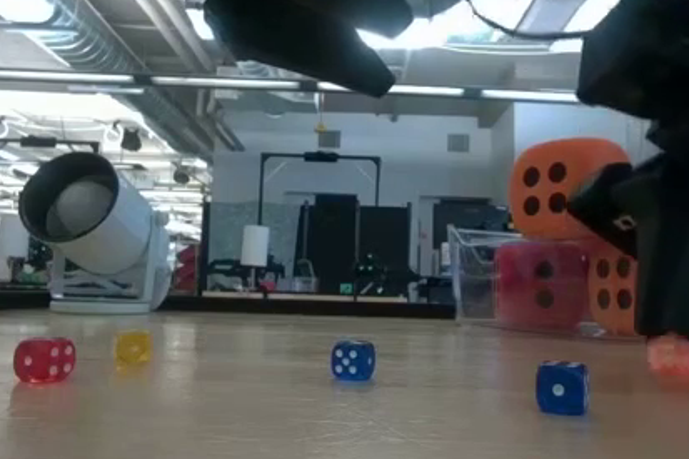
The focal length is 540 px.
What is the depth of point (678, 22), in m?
0.21
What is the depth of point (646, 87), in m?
0.24
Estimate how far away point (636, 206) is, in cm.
25.5
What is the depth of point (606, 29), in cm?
23.8
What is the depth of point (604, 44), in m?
0.24
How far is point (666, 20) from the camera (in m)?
0.21
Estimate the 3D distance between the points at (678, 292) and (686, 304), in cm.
0.6
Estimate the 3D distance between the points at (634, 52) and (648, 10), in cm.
1.6
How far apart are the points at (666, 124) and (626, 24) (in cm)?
6.1
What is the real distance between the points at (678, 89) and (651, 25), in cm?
3.6
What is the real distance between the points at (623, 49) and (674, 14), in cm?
2.1
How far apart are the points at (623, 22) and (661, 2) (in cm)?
1.7
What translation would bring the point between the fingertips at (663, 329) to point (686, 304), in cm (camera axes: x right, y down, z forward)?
0.3, -1.1, -1.1
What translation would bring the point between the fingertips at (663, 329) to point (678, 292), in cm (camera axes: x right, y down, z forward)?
0.2, -1.5, -0.7
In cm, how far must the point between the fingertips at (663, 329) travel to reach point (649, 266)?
3.0
